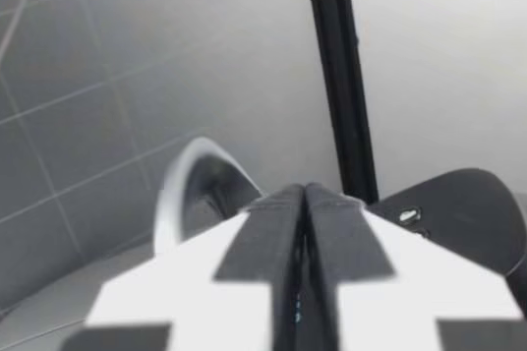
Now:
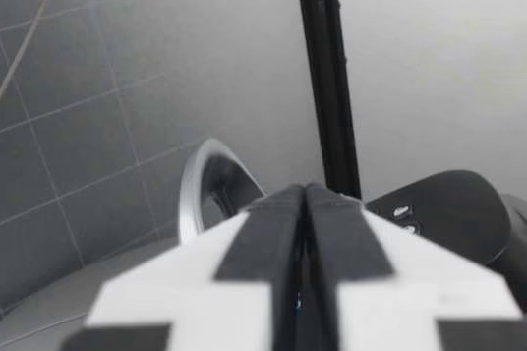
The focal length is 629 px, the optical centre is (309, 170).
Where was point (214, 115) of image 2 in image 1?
[219, 103]
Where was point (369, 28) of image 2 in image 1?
[384, 5]
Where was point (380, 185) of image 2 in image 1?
[401, 171]
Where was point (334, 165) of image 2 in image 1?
[350, 152]
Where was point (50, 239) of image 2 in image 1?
[48, 237]
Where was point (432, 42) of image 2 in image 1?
[453, 18]
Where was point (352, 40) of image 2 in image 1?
[366, 19]
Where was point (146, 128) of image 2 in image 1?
[145, 119]
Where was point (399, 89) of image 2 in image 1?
[418, 70]
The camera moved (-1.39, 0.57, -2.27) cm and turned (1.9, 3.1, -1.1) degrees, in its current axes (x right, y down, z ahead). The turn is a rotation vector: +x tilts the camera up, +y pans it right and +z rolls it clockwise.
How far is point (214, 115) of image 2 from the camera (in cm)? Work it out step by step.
In image 1: (219, 103)
Lens distortion: small
Without the rotation = (219, 103) rotated by (-1.9, -3.1, 1.1) degrees = (185, 121)
Shift in x = 185 - 214 = -29 px
Pixels from centre = 185 - 309 = -124 px
Depth = (focal length · move right - pixels from centre · move ahead) / shift = (629 · (-1.39) - (-124) · (-2.27)) / (-29) = (-874.31 - 281.48) / (-29) = -1155.79 / (-29) = 39.9 cm
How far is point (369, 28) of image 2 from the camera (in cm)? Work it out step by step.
In image 1: (384, 5)
Lens distortion: small
Without the rotation = (384, 5) rotated by (-1.9, -3.1, 1.1) degrees = (352, 29)
Shift in x = 352 - 369 = -17 px
Pixels from centre = 352 - 309 = 43 px
Depth = (focal length · move right - pixels from centre · move ahead) / shift = (629 · (-1.39) - 43 · (-2.27)) / (-17) = (-874.31 - (-97.61)) / (-17) = -776.7 / (-17) = 45.7 cm
